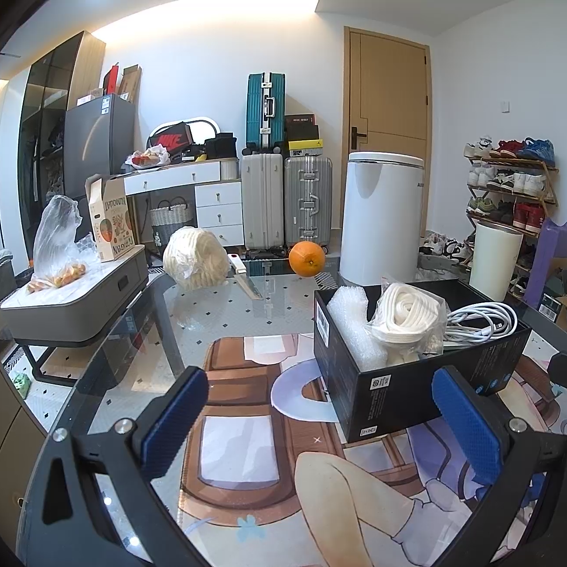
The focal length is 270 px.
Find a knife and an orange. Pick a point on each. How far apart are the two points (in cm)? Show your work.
Knife: at (247, 279), depth ≈ 46.2 cm
Orange: at (306, 258), depth ≈ 44.5 cm
Difference across the image ≈ 11.2 cm
Depth difference = 46.2 - 44.5 = 1.7 cm
Distance = sqrt(difference across the image^2 + depth difference^2) = sqrt(11.2^2 + 1.7^2) = 11.3 cm
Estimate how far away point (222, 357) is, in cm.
26.5
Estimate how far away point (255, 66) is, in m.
1.66
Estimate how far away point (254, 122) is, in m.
1.57
